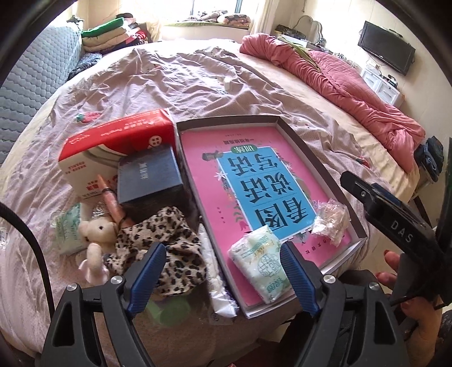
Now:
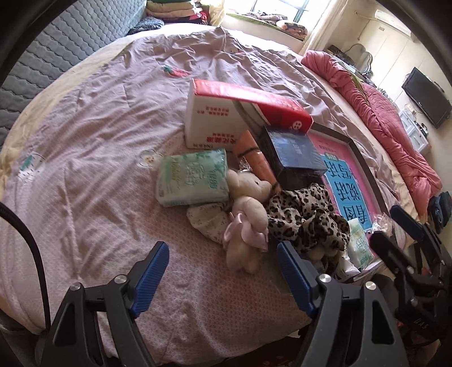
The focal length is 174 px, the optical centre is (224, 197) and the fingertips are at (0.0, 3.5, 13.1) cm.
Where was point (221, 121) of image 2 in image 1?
[86, 172]
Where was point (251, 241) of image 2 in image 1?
[94, 283]
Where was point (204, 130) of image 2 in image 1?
[80, 184]
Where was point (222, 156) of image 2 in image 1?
[77, 210]
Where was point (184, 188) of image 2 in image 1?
[65, 242]
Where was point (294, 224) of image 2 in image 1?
[119, 266]
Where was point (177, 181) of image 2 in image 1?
[62, 237]
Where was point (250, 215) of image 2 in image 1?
[87, 261]
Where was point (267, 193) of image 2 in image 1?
[110, 235]
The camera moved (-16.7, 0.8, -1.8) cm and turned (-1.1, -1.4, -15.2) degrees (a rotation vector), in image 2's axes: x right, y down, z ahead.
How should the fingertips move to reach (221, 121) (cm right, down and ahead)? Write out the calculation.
Same point in image 1: (86, 172)
Lens distortion: too large to triangulate
Depth by eye ≈ 20.2 cm
Right of the camera ≈ -0.4 cm
Down from the camera ≈ -9.4 cm
Offset = (right, down, depth) - fingertips = (-0.4, -9.4, 20.2) - (0.0, 3.5, 13.1) = (-0.4, -12.9, 7.1) cm
Between the fingers? no
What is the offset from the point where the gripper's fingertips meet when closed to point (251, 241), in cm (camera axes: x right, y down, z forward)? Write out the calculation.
Same point in image 1: (94, 283)
Lens distortion: too large to triangulate
Depth by eye ≈ 14.4 cm
Right of the camera = (x - centre x) × depth / focal length = (251 - 224) × 14.4 / 174 = 2.2 cm
Down from the camera = (y - centre y) × depth / focal length = (241 - 197) × 14.4 / 174 = 3.6 cm
Offset = (right, down, depth) - fingertips = (2.2, 3.6, 14.4) - (0.0, 3.5, 13.1) = (2.2, 0.1, 1.3) cm
Between the fingers? maybe
